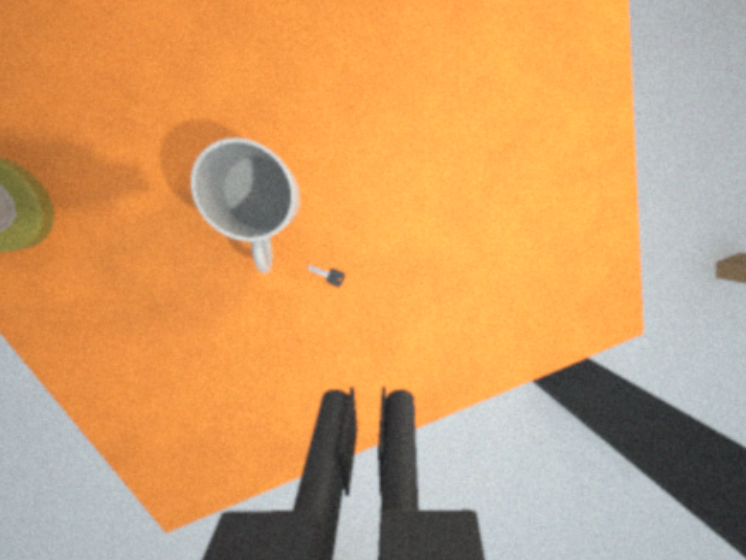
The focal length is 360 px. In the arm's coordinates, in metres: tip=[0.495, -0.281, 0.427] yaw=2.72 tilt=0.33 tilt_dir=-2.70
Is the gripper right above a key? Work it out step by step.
Key: pixel (329, 276)
Spot straight below the gripper: (330, 257)
Gap right in the image ≈ -0.003 m
Gap up in the image ≈ -0.023 m
Image right, in the arm's axes = (cos(yaw), sin(yaw)) = (cos(2.72), sin(2.72)) = (-0.912, 0.409)
Image up, in the arm's axes = (-sin(yaw), cos(yaw)) = (-0.409, -0.912)
Move = gap right × image right + gap up × image up = -0.003 × (-0.912, 0.409) + (-0.023) × (-0.409, -0.912) = (0.012, 0.020) m
Goal = tip + move = (0.495, -0.281) + (0.012, 0.020) = (0.507, -0.261) m
Length of the move = √(0.012² + 0.020²) = 0.023 m
Lined up (within 0.02 m)? 0.023 ≥ 0.02, so no
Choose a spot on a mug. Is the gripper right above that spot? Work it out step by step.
Mug: pixel (245, 193)
Spot straight below the gripper: (330, 257)
Gap right in the image ≈ -0.087 m
Gap up in the image ≈ 0.073 m
Image right, in the arm's axes = (cos(yaw), sin(yaw)) = (cos(2.72), sin(2.72)) = (-0.912, 0.409)
Image up, in the arm's axes = (-sin(yaw), cos(yaw)) = (-0.409, -0.912)
Move = gap right × image right + gap up × image up = -0.087 × (-0.912, 0.409) + 0.073 × (-0.409, -0.912) = (0.049, -0.102) m
Goal = tip + move = (0.495, -0.281) + (0.049, -0.102) = (0.544, -0.383) m
Length of the move = √(0.049² + (-0.102)²) = 0.113 m
Lined up (within 0.02 m)? 0.113 ≥ 0.02, so no
